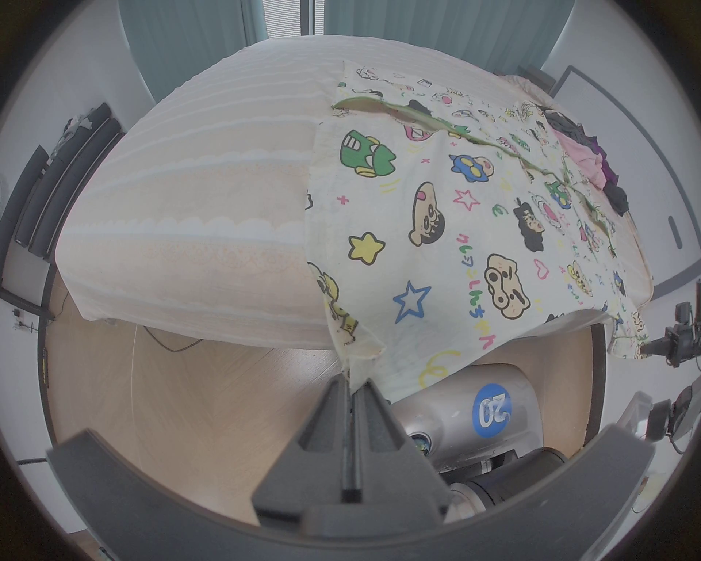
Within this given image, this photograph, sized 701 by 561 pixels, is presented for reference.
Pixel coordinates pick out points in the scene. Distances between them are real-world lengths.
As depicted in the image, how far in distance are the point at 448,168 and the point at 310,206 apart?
138 mm

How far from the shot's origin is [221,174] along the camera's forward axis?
140 millimetres

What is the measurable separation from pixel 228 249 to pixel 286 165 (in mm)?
88

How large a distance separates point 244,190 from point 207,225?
4.0 cm

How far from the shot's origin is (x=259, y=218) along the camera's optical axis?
4.96 inches

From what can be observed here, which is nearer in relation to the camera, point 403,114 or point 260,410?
point 403,114

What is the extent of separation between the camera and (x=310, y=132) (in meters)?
0.164

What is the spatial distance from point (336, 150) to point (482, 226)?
0.144 m

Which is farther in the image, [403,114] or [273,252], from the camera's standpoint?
[403,114]

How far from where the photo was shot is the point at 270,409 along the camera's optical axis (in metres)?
0.451

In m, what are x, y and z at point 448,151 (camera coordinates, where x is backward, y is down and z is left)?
(-0.165, -0.137, -0.105)

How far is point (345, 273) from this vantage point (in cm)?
12.7

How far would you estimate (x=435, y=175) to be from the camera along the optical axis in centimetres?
14.7

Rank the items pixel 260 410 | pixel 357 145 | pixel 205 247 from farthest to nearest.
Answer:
pixel 260 410
pixel 357 145
pixel 205 247

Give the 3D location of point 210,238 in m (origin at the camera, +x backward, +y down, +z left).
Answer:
(-0.119, -0.031, 0.102)

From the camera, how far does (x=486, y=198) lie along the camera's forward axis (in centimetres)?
14.5

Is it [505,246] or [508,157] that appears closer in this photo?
[505,246]

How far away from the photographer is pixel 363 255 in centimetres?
13.0

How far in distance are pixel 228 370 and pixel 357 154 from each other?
565mm

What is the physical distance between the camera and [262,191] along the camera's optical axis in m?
0.134

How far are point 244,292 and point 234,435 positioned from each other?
539mm

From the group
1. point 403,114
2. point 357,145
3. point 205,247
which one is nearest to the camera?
point 205,247

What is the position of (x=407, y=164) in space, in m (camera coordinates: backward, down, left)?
(-0.150, -0.103, -0.051)
